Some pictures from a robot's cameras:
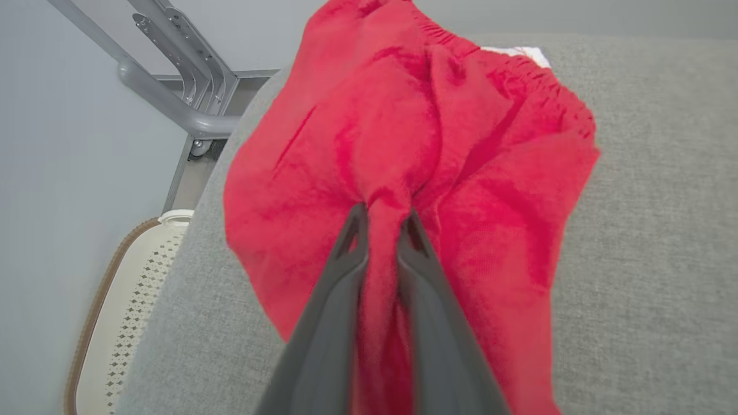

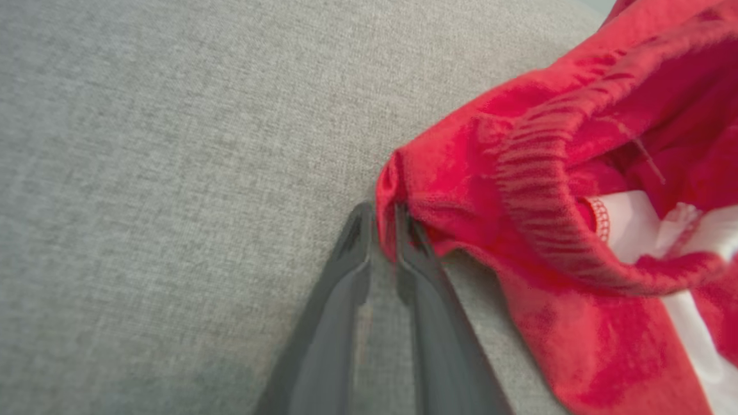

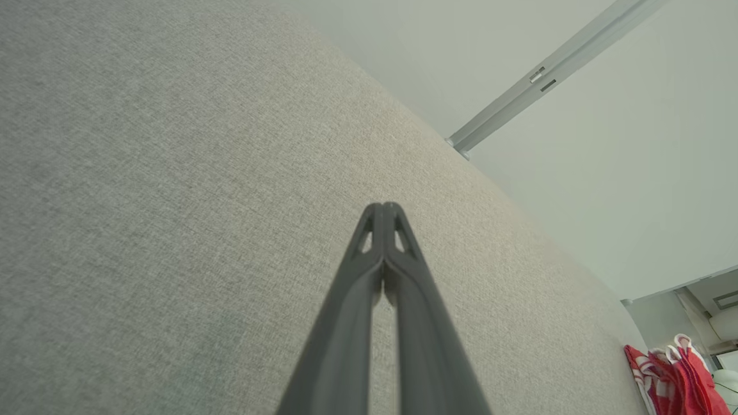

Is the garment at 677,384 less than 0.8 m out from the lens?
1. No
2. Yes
2
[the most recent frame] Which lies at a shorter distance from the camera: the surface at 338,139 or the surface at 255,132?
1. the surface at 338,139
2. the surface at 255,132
2
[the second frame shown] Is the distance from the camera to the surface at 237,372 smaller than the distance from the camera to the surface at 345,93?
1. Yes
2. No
1
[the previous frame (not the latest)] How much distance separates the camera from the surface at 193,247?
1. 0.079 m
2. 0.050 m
1
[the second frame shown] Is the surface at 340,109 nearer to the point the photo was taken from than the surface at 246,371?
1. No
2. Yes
1
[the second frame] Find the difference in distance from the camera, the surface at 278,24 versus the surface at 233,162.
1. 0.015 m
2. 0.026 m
2
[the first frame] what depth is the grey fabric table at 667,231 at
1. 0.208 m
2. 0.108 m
2
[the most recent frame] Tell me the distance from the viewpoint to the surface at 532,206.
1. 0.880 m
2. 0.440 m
1
